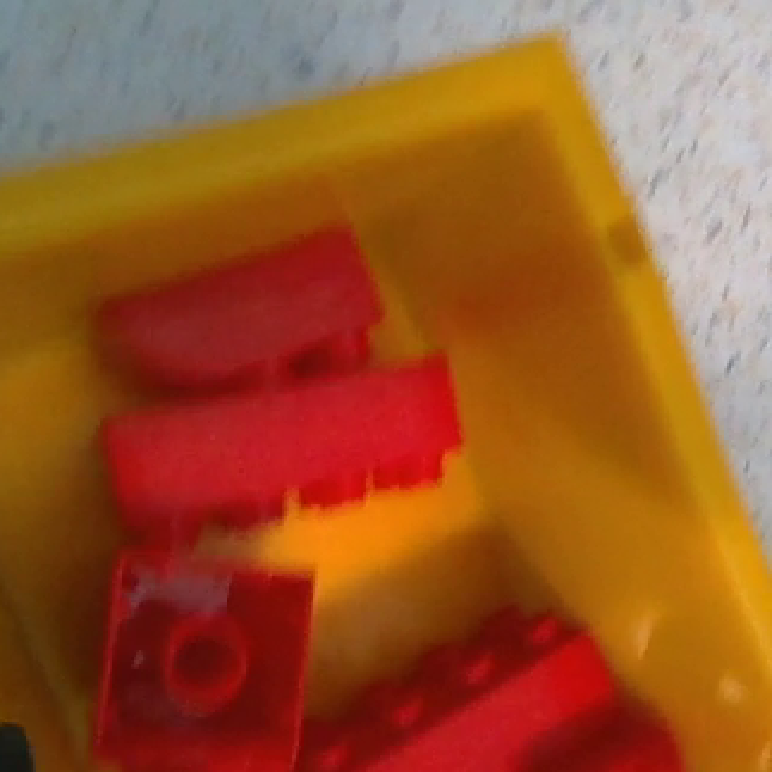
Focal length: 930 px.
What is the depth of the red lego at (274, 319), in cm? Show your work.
Physical size ~ 4.6 cm
Endpoints: (129, 368), (374, 286)
Size in the image = sqrt((374 - 129)**2 + (368 - 286)**2) = 258 px
Distance = focal length * physical size / size in the image = 930 * 4.6 / 258 = 16.6 cm
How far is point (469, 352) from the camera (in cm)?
18.7
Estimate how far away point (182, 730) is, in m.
0.151
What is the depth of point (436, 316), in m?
0.194
